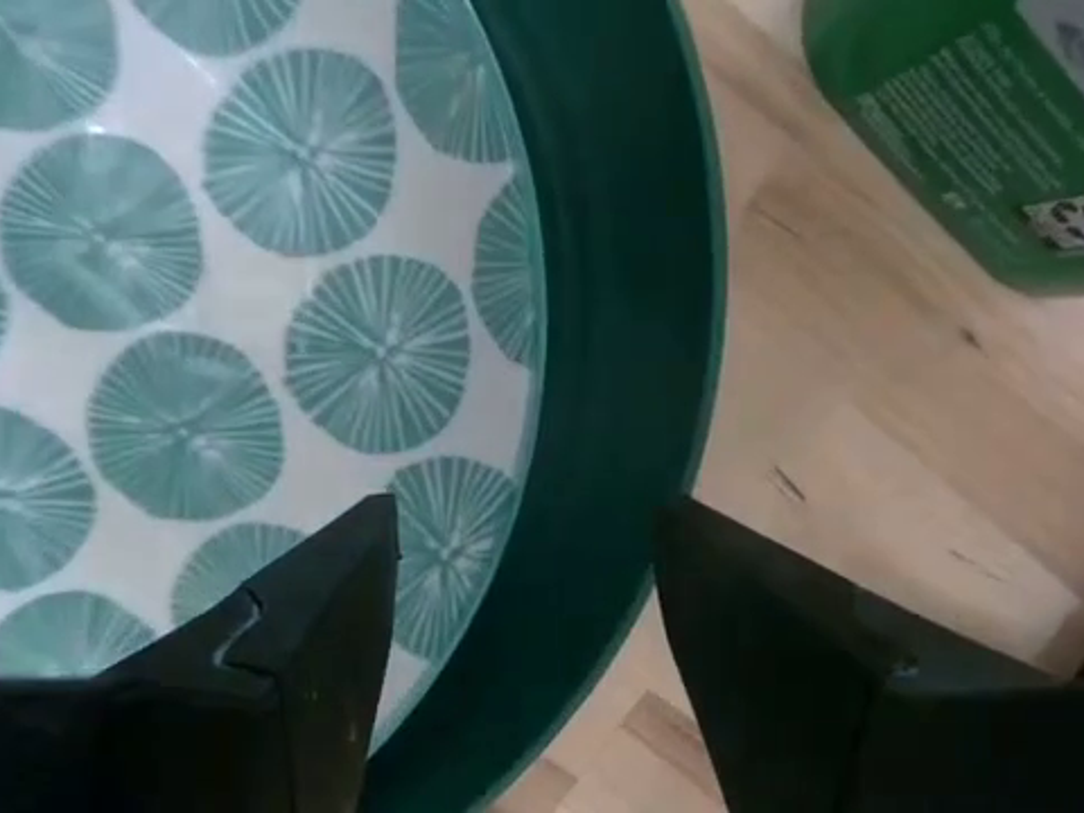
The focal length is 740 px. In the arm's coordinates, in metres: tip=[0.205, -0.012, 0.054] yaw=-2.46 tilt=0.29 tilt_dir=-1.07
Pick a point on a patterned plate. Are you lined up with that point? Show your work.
Patterned plate: at (156, 290)
Where the gripper would land: (527, 482)
Gap right in the picture ≈ -0.070 m
Gap up in the picture ≈ 0.036 m
Picture right, in the arm's axes = (cos(yaw), sin(yaw)) = (cos(-2.46), sin(-2.46)) = (-0.777, -0.630)
Picture up, in the arm's axes = (-sin(yaw), cos(yaw)) = (0.630, -0.777)
Move = gap right × picture right + gap up × picture up = -0.070 × (-0.777, -0.630) + 0.036 × (0.630, -0.777) = (0.077, 0.016) m
New position = tip + move = (0.205, -0.012) + (0.077, 0.016) = (0.282, 0.004) m
Distance to move = √(0.077² + 0.016²) = 0.079 m
Lined up (within 0.02 m)? 0.079 ≥ 0.02, so no
